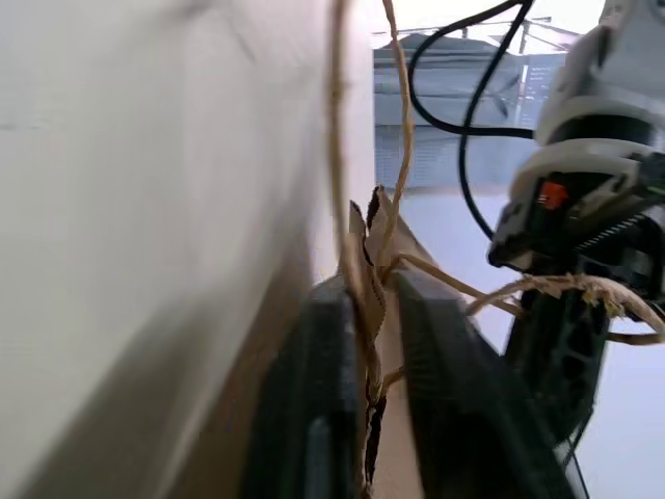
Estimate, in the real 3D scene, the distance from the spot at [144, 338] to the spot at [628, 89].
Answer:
distance from the spot at [144, 338] to the spot at [628, 89] is roughly 21.4 cm
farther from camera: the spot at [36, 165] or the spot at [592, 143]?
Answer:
Out of the spot at [36, 165] and the spot at [592, 143], the one further from the camera is the spot at [592, 143].
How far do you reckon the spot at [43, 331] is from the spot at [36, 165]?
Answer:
Taking depth into account, the spot at [43, 331] and the spot at [36, 165] are 2.6 cm apart.
